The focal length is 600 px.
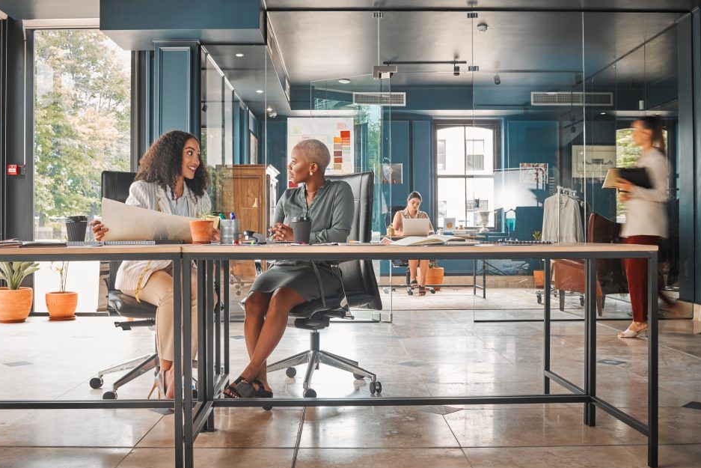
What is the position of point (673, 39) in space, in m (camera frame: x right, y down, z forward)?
(3.02, -1.82, 5.64)

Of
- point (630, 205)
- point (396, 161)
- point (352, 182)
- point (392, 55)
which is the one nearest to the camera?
point (352, 182)

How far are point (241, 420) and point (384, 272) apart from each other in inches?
131

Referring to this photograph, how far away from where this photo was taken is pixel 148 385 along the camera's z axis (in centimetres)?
320

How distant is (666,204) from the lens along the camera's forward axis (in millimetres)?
5545

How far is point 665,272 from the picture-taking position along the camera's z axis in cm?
555

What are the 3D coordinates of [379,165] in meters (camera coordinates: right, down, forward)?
(0.28, -0.67, 5.83)

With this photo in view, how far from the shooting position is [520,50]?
675 cm

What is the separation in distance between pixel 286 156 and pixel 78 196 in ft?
6.94

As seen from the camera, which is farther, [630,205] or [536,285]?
[536,285]

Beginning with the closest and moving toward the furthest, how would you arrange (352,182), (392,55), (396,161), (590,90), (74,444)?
1. (74,444)
2. (352,182)
3. (590,90)
4. (392,55)
5. (396,161)

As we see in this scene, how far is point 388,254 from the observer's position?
6.57 ft

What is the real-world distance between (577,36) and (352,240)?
3.86m

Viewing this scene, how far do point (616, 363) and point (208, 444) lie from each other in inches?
104

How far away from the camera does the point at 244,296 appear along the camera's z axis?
5.74m

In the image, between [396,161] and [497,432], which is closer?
[497,432]

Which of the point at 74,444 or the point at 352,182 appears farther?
the point at 352,182

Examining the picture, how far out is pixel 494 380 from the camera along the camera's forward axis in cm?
329

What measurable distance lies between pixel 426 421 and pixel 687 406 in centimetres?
126

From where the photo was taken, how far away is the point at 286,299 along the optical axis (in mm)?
2762

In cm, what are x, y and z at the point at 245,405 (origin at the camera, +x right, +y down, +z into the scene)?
(-43, 70, 242)

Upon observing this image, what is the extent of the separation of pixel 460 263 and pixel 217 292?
795 centimetres

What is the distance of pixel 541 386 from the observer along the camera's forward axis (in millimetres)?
3191
